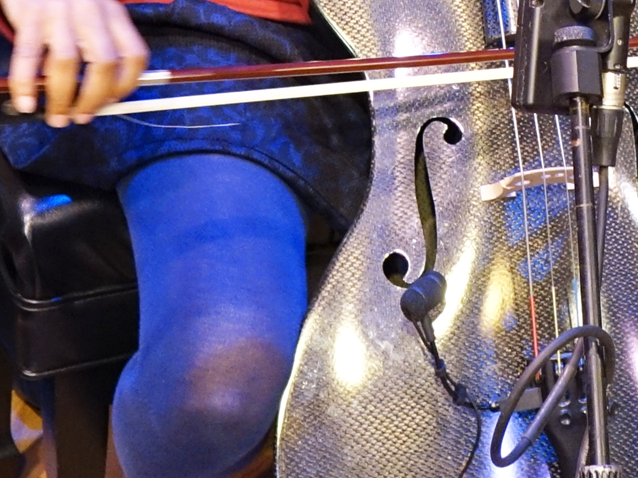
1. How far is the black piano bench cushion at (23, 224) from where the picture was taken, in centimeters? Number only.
192.9
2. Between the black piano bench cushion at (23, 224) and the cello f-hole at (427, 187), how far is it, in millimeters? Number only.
360
